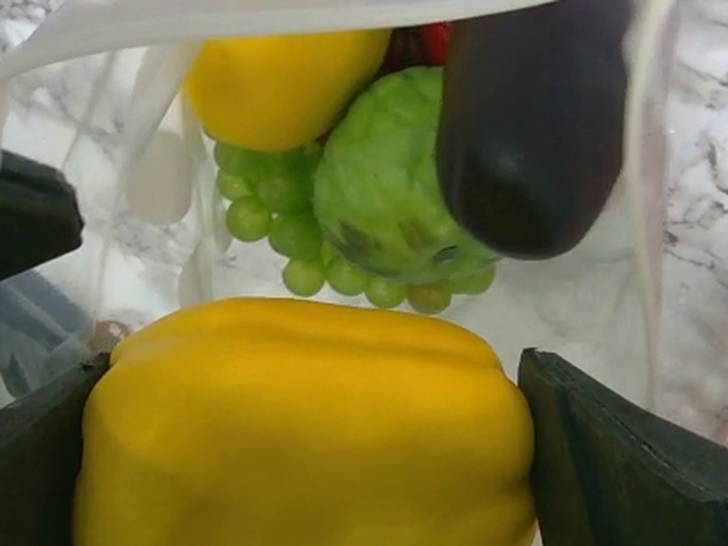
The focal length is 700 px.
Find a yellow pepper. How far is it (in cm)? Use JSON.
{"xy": [302, 497], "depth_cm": 10.7}
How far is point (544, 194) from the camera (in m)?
0.15
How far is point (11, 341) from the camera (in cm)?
41.1
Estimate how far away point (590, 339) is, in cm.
30.7
